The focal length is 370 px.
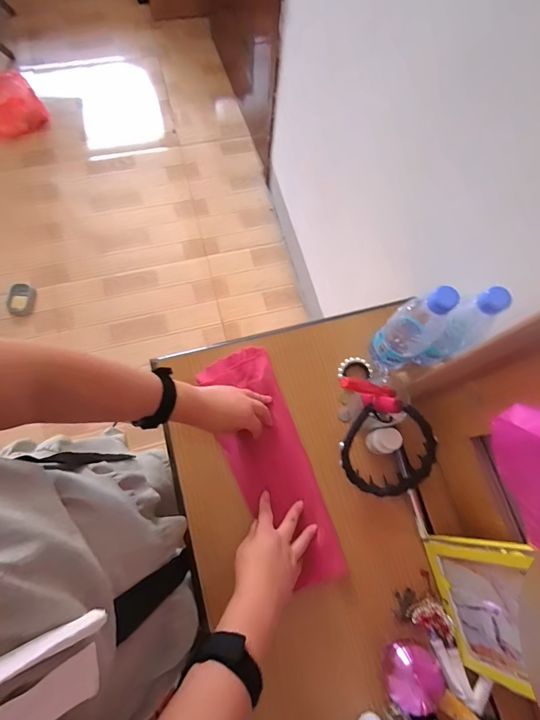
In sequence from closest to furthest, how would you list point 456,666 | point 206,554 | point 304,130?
1. point 456,666
2. point 206,554
3. point 304,130

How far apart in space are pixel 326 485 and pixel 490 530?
24.3 cm

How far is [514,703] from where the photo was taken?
0.508 m

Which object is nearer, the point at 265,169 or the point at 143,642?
the point at 143,642

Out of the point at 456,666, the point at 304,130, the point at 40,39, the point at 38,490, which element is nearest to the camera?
the point at 38,490

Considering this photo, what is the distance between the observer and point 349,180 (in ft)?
4.479

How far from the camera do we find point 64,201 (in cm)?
160.0

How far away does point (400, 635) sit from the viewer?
51.7 cm

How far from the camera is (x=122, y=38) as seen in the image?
1.848 m

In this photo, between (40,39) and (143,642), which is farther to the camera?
(40,39)

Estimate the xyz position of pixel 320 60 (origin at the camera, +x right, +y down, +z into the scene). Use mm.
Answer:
(145, -862, 1058)

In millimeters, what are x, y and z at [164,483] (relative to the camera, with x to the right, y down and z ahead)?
(-205, 239, 707)

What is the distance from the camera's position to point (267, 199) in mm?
1546

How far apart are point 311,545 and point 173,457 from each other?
29.1cm

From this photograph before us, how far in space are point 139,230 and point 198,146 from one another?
52.0 centimetres

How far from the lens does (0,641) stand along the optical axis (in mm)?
179

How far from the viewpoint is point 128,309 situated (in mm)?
1398

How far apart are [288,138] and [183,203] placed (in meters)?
0.518

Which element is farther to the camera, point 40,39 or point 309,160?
point 40,39

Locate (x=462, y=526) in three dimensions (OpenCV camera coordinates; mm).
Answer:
(266, 229, 505)

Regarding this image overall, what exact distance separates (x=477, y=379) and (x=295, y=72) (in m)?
1.150

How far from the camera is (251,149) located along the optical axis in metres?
1.644

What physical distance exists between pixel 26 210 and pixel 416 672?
6.449 ft
